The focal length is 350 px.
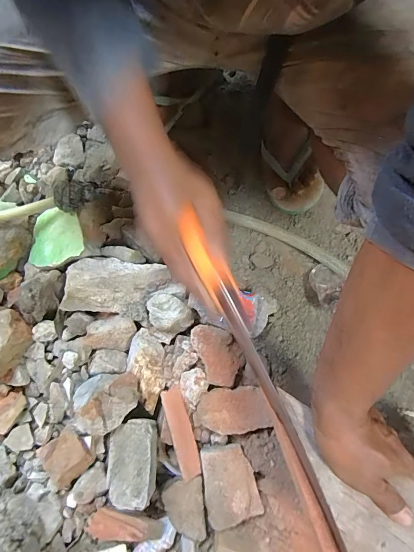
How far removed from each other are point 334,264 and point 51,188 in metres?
0.567

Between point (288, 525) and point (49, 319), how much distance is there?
512mm

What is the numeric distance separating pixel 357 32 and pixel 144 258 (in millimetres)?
446

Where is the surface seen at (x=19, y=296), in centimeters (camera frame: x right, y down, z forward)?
(-34.9, 3.8, 62.4)

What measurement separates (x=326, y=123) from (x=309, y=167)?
306 millimetres

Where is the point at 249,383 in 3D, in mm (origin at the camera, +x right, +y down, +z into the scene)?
(68, 178, 603)

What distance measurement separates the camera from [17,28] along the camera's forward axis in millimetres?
356

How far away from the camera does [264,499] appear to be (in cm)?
56.2

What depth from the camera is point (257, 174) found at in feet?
2.301

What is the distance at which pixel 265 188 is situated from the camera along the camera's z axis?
27.40 inches

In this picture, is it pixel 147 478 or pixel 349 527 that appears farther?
pixel 147 478

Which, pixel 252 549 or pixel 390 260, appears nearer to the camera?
pixel 390 260

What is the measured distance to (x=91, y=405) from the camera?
53.7cm

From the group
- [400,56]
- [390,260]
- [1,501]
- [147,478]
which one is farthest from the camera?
[1,501]

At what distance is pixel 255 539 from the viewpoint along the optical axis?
543mm

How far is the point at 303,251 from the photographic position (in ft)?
2.060

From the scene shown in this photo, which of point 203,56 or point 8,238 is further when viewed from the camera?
point 8,238

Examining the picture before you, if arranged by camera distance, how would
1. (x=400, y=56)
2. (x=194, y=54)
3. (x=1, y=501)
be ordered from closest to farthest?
(x=400, y=56) → (x=194, y=54) → (x=1, y=501)

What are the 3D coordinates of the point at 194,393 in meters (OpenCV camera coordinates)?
(-0.023, 0.187, 0.575)

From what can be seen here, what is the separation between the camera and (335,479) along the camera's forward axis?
384 millimetres

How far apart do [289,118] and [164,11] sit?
1.012 feet

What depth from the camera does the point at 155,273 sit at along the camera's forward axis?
0.624 metres
